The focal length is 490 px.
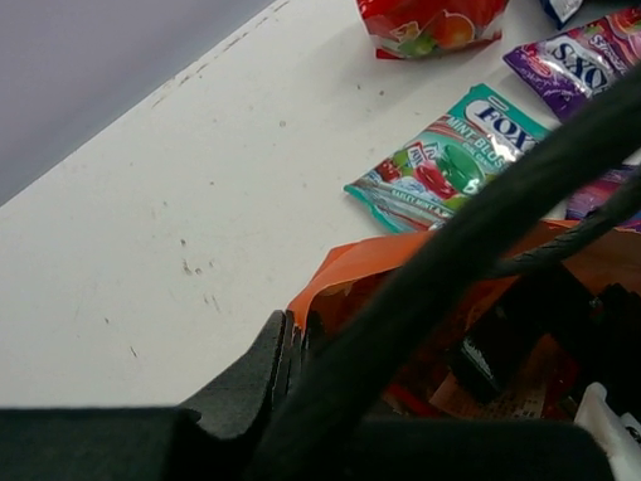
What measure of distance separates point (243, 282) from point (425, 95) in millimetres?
261

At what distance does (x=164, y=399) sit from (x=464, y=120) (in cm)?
37.1

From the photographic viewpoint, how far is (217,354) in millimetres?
439

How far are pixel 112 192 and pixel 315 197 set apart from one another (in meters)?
0.24

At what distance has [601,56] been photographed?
1.413 feet

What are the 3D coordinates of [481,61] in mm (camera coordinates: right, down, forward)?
(163, -181, 503)

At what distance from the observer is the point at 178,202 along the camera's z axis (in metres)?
0.52

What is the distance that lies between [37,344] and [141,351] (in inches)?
4.80

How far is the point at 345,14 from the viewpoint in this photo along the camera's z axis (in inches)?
22.57

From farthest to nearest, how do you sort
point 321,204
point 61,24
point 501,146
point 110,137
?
1. point 110,137
2. point 61,24
3. point 321,204
4. point 501,146

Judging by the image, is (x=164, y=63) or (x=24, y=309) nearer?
(x=24, y=309)

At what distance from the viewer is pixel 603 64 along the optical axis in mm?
429

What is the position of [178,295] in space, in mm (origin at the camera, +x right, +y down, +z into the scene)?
(-138, 53, 474)

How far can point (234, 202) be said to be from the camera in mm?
503

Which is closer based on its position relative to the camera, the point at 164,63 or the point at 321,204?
the point at 321,204

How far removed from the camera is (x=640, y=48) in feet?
1.41

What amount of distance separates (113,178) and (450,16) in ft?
1.27

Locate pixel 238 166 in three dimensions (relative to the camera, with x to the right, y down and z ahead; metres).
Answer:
(-0.086, -0.077, 0.520)

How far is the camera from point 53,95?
566mm

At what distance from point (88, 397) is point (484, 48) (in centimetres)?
51.8

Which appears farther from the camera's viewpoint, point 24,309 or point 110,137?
point 110,137

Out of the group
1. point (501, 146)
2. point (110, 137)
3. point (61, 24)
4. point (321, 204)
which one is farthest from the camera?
point (110, 137)

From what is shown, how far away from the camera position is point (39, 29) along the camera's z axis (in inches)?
20.22
